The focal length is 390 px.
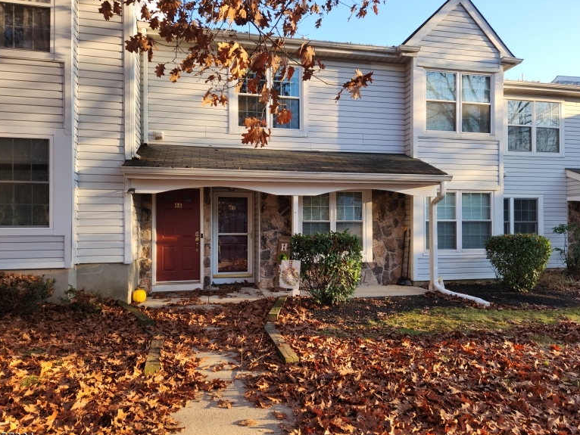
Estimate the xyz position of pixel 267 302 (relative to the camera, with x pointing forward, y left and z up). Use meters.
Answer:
(7.59, 0.43, -1.66)

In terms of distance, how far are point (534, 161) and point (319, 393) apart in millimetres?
10893

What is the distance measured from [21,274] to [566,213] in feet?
44.6

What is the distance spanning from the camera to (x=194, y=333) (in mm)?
5665

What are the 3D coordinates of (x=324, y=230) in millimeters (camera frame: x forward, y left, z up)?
(9570, -836, -314)

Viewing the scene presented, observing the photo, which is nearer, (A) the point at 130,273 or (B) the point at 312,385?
(B) the point at 312,385

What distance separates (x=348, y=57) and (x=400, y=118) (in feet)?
6.66

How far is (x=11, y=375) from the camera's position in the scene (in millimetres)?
3791

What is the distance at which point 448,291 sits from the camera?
8.76 meters

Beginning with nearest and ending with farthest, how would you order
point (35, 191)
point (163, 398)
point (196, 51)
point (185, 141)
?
point (163, 398) → point (196, 51) → point (35, 191) → point (185, 141)

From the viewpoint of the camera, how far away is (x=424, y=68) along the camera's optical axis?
9873 millimetres

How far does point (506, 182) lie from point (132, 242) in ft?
32.9

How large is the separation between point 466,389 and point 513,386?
1.57ft

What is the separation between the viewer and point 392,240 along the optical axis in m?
9.90

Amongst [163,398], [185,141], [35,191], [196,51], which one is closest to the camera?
[163,398]

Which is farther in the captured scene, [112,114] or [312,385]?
[112,114]

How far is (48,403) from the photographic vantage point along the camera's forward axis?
10.5 feet

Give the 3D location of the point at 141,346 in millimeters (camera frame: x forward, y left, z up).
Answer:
(4895, 1862, -1620)

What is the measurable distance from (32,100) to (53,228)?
2265 millimetres

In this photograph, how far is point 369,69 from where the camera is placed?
32.7 ft

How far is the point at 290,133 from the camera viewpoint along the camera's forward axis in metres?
9.62

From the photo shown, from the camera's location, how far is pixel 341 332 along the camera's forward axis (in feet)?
19.0
